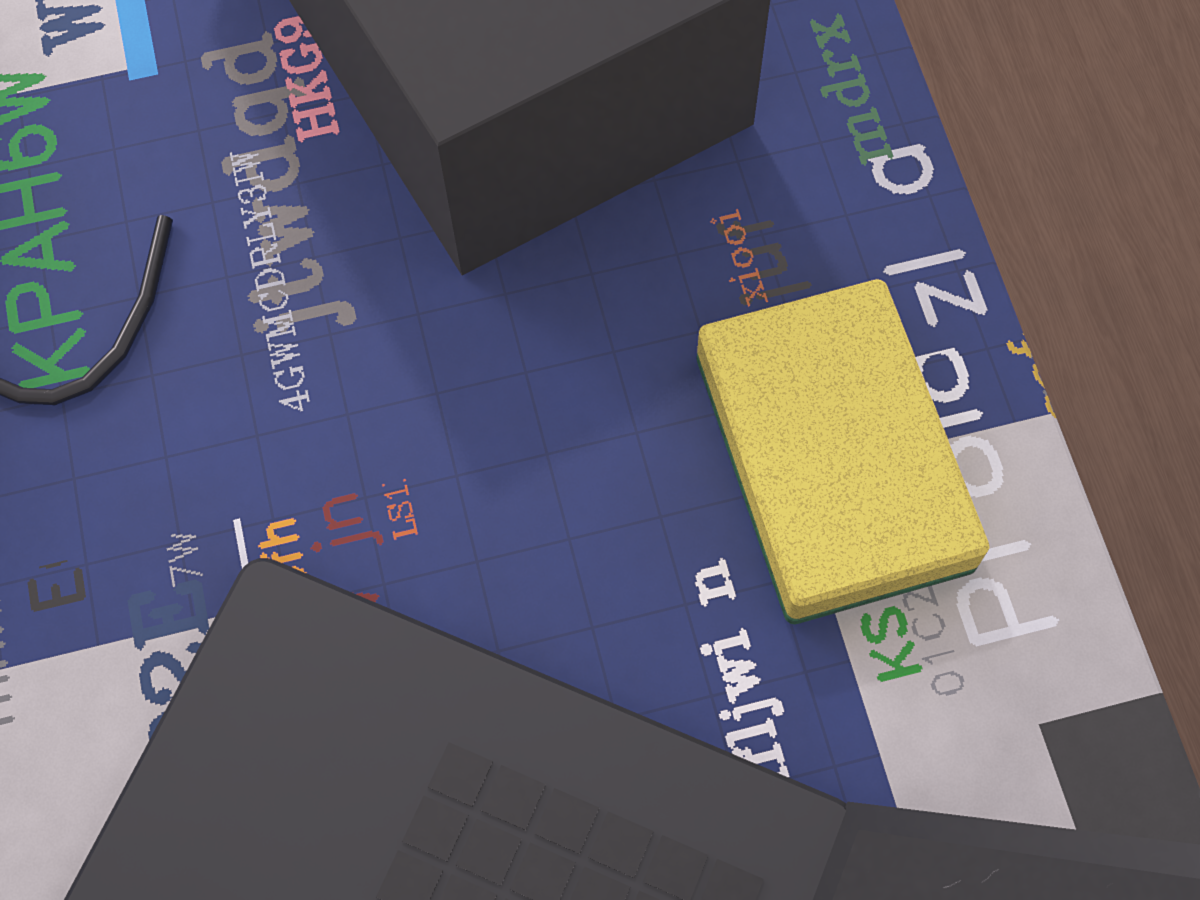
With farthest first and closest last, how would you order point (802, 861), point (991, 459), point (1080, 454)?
point (1080, 454) > point (991, 459) > point (802, 861)

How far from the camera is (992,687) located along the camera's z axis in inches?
22.41

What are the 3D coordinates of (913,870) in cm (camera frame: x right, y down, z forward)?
(9.4, 12.6, 50.2)

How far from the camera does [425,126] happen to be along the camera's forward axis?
549 millimetres

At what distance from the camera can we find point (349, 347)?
62.0 centimetres

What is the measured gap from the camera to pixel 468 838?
0.540m

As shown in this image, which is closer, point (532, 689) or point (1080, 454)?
point (532, 689)

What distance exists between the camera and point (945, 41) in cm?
156.3

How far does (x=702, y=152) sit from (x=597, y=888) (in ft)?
0.927

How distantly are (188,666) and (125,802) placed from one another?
0.169ft

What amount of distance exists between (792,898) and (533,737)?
0.321 ft

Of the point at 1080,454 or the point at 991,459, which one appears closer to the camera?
the point at 991,459

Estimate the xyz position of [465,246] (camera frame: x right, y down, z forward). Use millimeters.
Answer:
(-49, -74, 612)

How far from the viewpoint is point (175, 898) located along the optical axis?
0.535 metres

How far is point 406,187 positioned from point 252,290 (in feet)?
0.233

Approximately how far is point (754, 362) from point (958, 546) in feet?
0.311

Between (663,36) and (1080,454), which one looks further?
(1080,454)

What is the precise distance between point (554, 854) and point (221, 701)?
4.81 inches

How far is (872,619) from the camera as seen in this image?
57.9 centimetres

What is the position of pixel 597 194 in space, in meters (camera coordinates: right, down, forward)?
(-0.001, -0.096, 0.633)

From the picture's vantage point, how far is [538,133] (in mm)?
573

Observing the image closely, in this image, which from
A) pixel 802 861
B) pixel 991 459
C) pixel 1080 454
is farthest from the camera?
pixel 1080 454

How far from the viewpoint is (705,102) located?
617 mm
